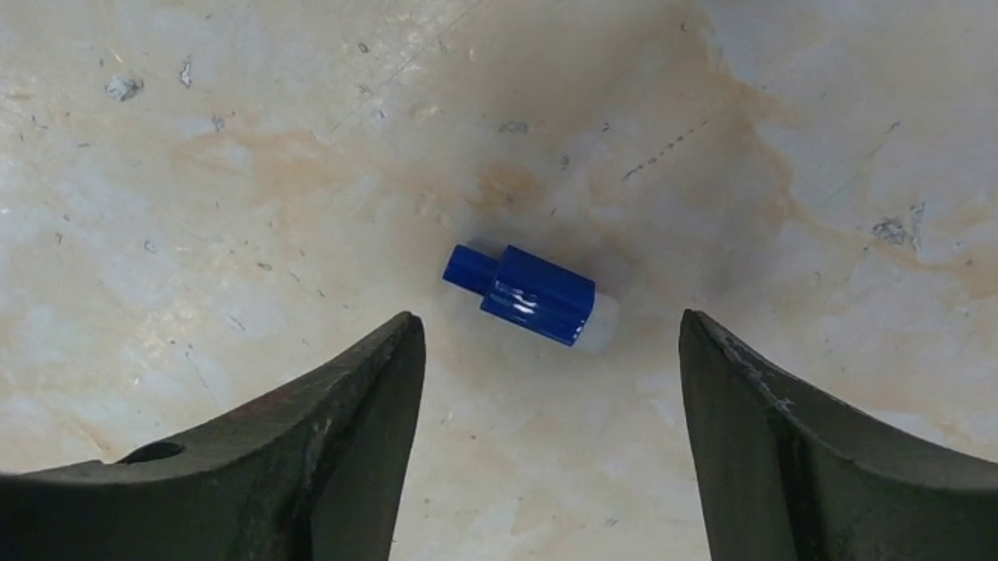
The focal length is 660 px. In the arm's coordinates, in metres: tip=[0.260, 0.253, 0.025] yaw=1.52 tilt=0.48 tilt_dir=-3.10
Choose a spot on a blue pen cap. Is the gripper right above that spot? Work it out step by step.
Blue pen cap: at (539, 297)
Going straight down, the gripper lands at: (551, 324)
Gap right in the picture ≈ -0.002 m
Gap up in the picture ≈ 0.007 m
Picture right, in the arm's axes = (cos(yaw), sin(yaw)) = (cos(1.52), sin(1.52)) = (0.051, 0.999)
Picture up, in the arm's axes = (-sin(yaw), cos(yaw)) = (-0.999, 0.051)
Move = gap right * picture right + gap up * picture up = -0.002 * (0.051, 0.999) + 0.007 * (-0.999, 0.051) = (-0.007, -0.002) m
New position = tip + move = (0.260, 0.253) + (-0.007, -0.002) = (0.253, 0.251) m
Length of the move = sqrt((-0.007)^2 + (-0.002)^2) = 0.007 m
Lined up (within 0.02 m)? 0.007 < 0.02, so yes
